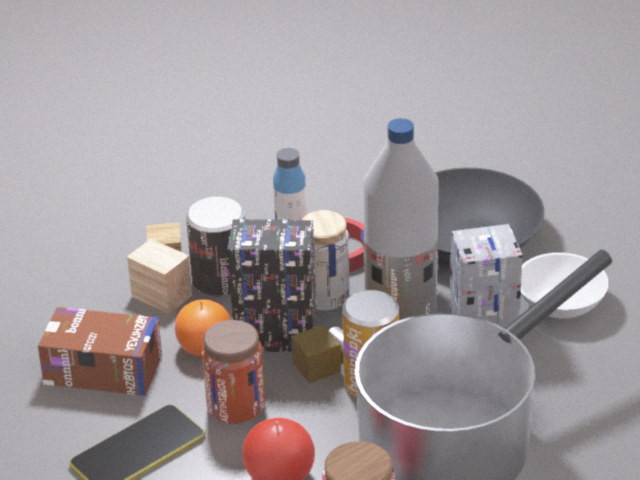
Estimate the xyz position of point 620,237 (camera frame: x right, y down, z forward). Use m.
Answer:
(0.399, -0.003, 2.380)

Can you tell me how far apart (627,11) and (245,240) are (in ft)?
3.274

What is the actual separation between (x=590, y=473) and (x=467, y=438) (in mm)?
182

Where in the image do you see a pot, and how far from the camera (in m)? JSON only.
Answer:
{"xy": [456, 389], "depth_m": 2.141}

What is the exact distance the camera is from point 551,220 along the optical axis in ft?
7.923

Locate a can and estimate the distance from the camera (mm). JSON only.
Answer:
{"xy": [211, 243], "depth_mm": 2247}

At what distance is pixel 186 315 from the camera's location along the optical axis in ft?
7.148

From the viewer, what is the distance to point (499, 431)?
1.946 m

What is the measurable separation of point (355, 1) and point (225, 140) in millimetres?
444

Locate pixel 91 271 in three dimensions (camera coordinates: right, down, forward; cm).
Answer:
(-30.0, 4.1, 235.3)

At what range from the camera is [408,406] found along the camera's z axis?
6.953 feet

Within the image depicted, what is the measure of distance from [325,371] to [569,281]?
1.028 ft

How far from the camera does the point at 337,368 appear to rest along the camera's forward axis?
2.170m

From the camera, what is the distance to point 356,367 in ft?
6.591

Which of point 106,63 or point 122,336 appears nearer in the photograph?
point 122,336

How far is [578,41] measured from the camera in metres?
2.788

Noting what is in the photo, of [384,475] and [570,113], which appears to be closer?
[384,475]

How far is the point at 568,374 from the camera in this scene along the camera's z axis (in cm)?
216.3

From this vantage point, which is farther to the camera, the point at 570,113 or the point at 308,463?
the point at 570,113
